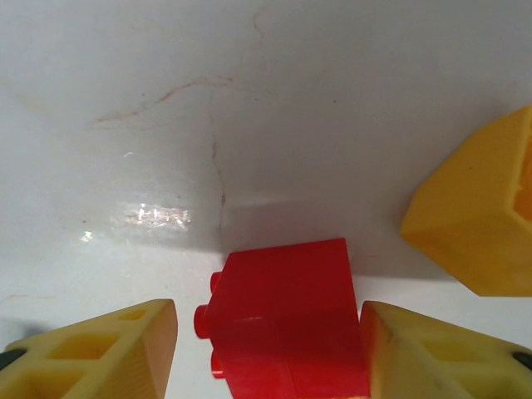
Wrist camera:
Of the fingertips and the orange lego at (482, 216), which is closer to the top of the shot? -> The orange lego at (482, 216) is closer to the top edge than the fingertips.
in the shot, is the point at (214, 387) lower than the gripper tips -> Yes.
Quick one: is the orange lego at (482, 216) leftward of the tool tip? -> no
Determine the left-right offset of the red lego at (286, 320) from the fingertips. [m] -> 0.004 m right, roughly.
